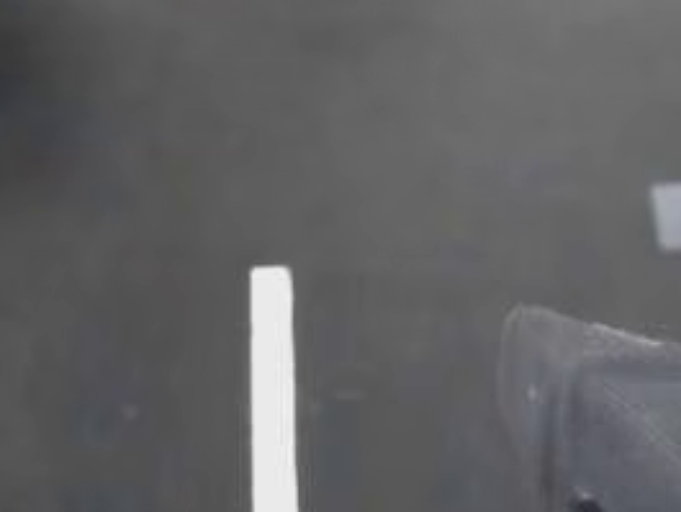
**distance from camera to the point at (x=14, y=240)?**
about 414 mm

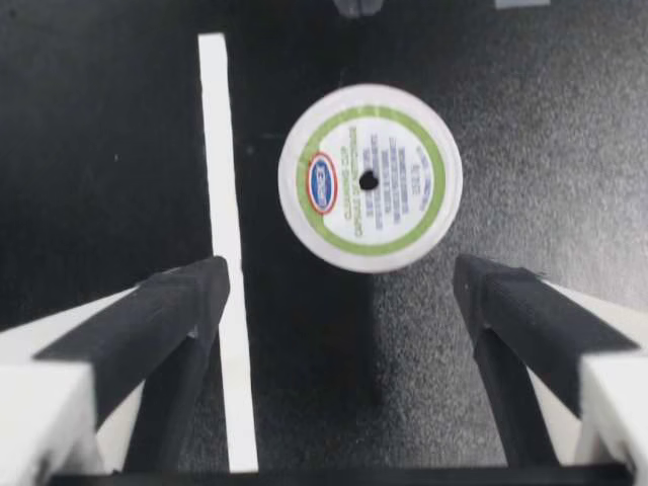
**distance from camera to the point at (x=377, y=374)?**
about 214 mm

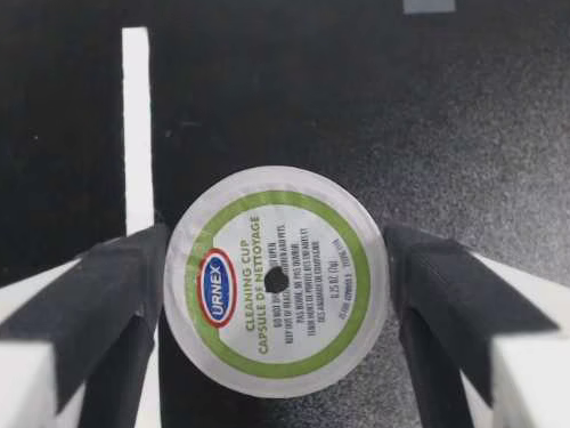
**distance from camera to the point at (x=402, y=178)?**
about 255 mm

